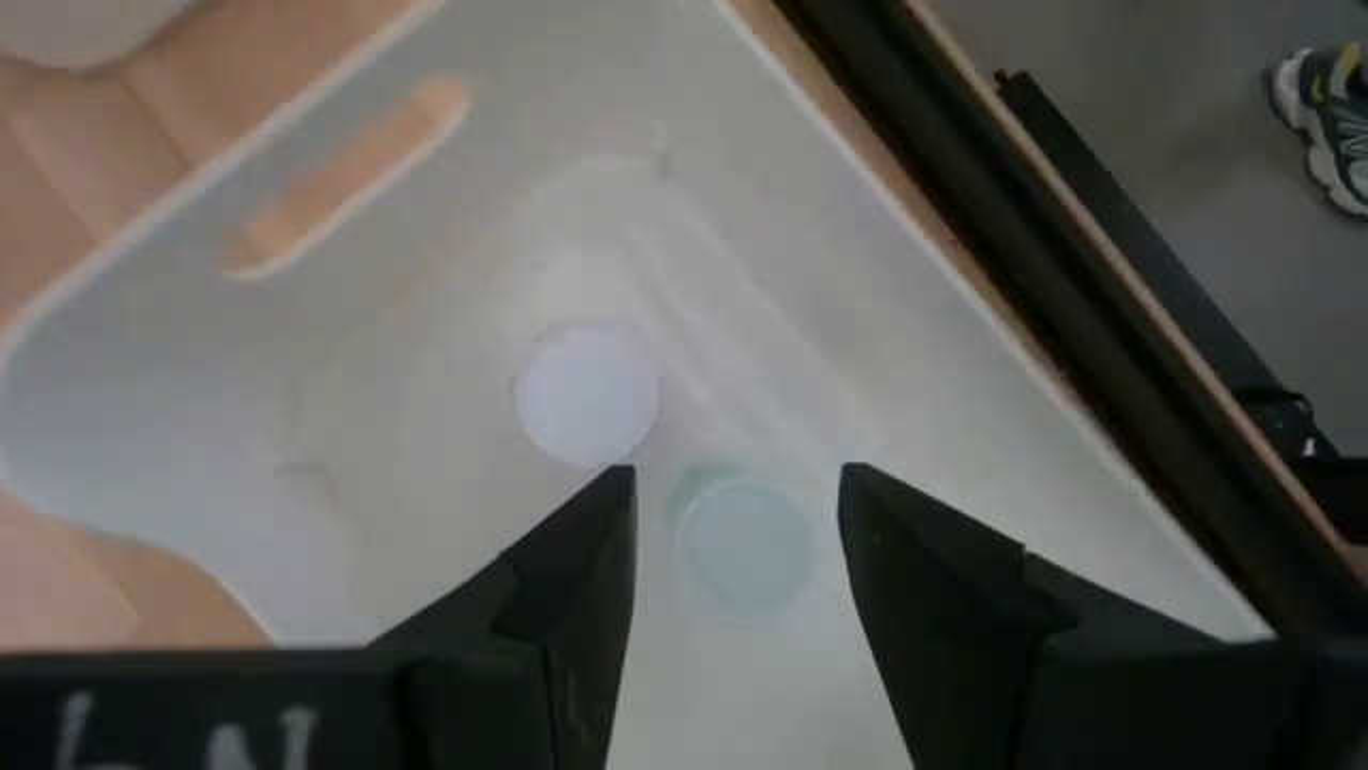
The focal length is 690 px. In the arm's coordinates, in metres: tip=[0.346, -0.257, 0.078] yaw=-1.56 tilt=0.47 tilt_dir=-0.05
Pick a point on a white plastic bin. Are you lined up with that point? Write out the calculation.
White plastic bin: pixel (259, 418)
Going straight down, the gripper lands at: (718, 488)
Gap right in the picture ≈ -0.120 m
Gap up in the picture ≈ 0.017 m
Picture right, in the arm's axes = (cos(yaw), sin(yaw)) = (cos(-1.56), sin(-1.56)) = (0.011, -1.000)
Picture up, in the arm's axes = (-sin(yaw), cos(yaw)) = (1.000, 0.011)
Move = gap right × picture right + gap up × picture up = -0.120 × (0.011, -1.000) + 0.017 × (1.000, 0.011) = (0.016, 0.120) m
Goal = tip + move = (0.346, -0.257) + (0.016, 0.120) = (0.362, -0.137) m
Length of the move = √(0.016² + 0.120²) = 0.121 m
Lined up (within 0.02 m)? 0.121 ≥ 0.02, so no
